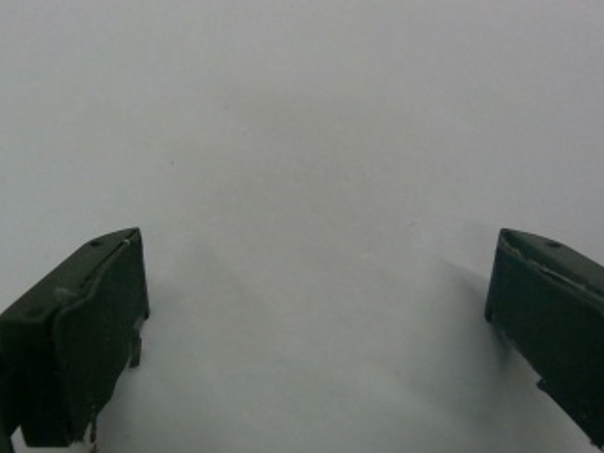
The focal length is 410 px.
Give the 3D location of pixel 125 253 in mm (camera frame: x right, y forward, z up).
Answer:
(-34, 78, -5)

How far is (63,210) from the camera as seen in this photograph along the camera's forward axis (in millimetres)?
117

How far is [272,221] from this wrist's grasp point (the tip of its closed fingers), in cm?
1.7

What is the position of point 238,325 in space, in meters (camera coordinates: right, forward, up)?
(-0.017, 0.107, -0.026)

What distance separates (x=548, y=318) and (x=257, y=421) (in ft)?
0.220

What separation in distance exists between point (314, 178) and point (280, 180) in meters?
0.011

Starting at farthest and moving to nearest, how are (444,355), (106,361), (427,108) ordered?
1. (427,108)
2. (444,355)
3. (106,361)

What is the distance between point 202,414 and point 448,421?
0.060 m

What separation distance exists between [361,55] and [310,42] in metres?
0.020

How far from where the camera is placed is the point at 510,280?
8.7 centimetres

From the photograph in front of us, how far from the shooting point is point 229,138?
0.133m

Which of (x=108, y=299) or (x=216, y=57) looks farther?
(x=216, y=57)

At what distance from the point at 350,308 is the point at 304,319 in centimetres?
1.3

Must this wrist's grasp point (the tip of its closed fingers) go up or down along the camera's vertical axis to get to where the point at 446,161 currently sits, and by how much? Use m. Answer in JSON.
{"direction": "up", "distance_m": 0.028}

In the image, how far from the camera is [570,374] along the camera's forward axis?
0.235 feet

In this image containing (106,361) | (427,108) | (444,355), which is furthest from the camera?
(427,108)

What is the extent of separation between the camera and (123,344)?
7.7 centimetres

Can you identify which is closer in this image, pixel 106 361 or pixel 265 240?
pixel 106 361

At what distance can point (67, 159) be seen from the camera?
4.92 inches

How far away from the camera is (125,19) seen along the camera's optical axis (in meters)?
0.155

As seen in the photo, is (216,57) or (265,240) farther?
(216,57)

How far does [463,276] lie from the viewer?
0.391ft

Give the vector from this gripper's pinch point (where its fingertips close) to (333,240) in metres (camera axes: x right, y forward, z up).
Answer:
(0.006, 0.007, 0.002)

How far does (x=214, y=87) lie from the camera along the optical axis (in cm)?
14.2

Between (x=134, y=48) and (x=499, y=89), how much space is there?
135 mm

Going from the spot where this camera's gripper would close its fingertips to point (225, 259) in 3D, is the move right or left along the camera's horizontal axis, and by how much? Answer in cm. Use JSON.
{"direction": "left", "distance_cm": 2.5}

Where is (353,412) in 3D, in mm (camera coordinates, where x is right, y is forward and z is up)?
(13, 101, -46)
